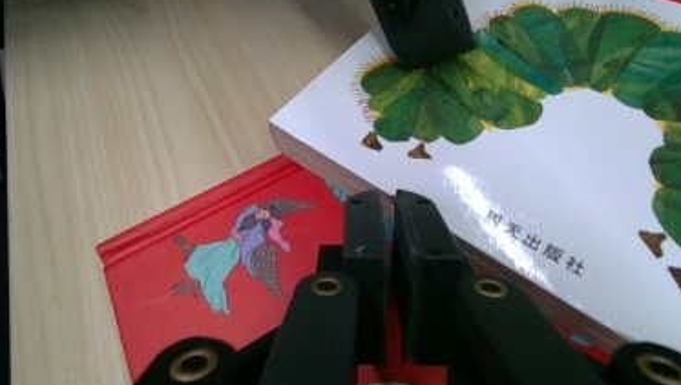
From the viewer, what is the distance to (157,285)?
115 mm

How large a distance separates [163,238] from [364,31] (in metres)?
0.127

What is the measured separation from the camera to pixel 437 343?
7.1 cm

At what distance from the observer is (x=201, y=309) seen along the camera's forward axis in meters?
0.110

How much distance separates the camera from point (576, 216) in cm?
9.9

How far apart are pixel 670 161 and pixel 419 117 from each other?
0.069 meters

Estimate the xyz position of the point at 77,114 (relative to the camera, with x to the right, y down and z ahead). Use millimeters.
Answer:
(-112, -34, 170)

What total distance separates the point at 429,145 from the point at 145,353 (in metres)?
0.096

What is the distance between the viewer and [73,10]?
0.215 m

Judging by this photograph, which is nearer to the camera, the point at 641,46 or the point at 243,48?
the point at 641,46

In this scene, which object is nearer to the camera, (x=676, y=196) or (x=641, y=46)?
(x=676, y=196)

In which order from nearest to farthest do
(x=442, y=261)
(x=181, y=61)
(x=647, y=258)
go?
(x=442, y=261) → (x=647, y=258) → (x=181, y=61)

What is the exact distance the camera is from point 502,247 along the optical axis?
96 mm

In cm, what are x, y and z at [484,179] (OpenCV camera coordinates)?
(3.9, -0.3, 10.6)

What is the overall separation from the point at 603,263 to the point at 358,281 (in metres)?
0.062

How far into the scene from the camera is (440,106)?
122 millimetres

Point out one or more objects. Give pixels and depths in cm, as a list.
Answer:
- red book (232, 276): 11.4 cm

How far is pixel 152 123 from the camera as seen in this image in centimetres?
16.4
